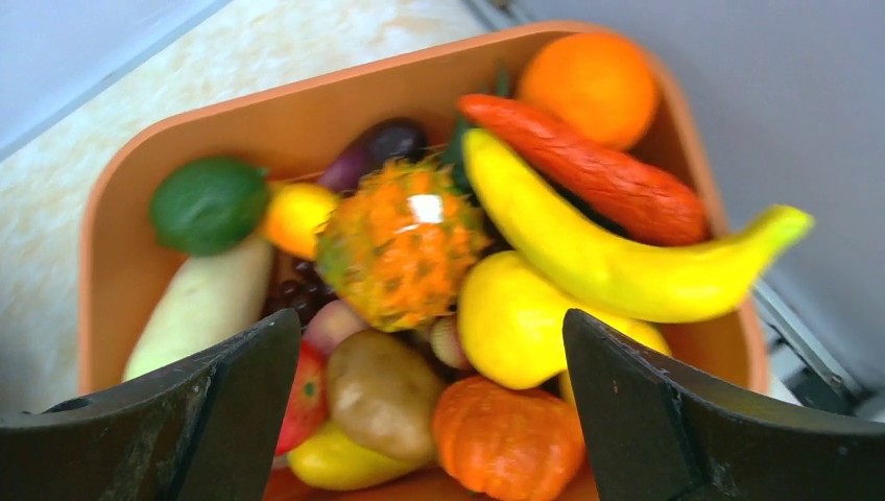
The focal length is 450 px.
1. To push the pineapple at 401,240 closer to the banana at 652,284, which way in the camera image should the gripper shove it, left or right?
Right.
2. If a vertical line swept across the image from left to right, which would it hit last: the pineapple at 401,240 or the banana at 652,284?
The banana.
